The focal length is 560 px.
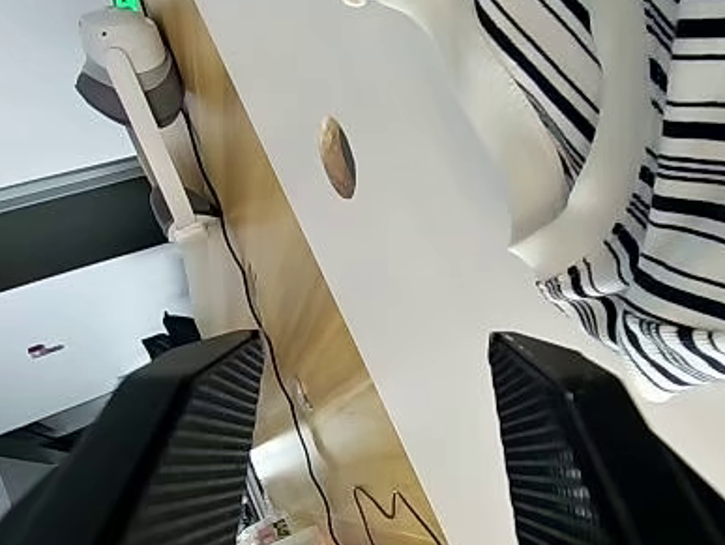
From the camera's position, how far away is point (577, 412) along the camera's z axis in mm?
66

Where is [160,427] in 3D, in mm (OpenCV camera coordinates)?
(-23, 18, 66)

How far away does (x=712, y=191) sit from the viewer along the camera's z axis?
116mm

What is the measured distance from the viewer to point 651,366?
137mm

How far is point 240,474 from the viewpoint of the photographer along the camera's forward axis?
0.294 ft

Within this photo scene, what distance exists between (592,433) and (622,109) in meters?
0.110

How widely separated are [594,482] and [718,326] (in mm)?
76

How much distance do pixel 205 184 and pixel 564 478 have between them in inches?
31.72

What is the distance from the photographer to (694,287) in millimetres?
119

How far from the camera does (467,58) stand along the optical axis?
0.191 m

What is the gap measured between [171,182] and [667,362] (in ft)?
2.221

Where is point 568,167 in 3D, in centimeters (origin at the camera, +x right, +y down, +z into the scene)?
(6.2, -3.1, 17.1)

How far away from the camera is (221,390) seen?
8.2 centimetres

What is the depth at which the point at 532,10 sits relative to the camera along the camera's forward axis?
167 millimetres

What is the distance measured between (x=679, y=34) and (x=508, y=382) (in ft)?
0.256

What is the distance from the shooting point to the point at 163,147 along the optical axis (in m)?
0.716

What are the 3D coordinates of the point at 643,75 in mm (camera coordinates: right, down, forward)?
(68, -47, 138)
